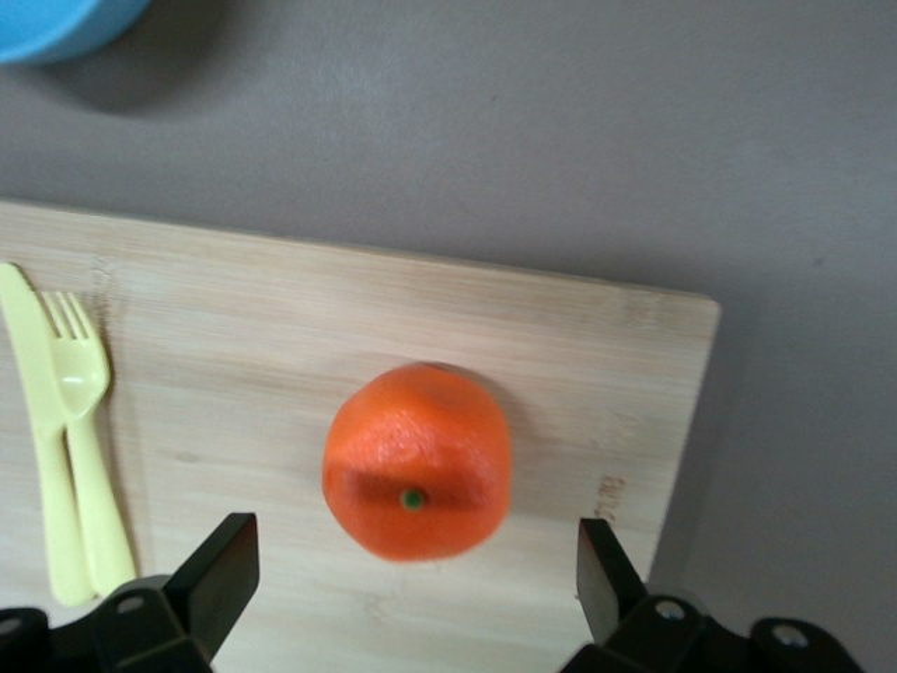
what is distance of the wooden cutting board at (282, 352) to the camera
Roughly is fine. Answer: Somewhere near 24 centimeters.
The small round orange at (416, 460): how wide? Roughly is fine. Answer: I'd estimate 7 centimeters.
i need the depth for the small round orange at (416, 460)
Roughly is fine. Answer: Around 19 centimeters.
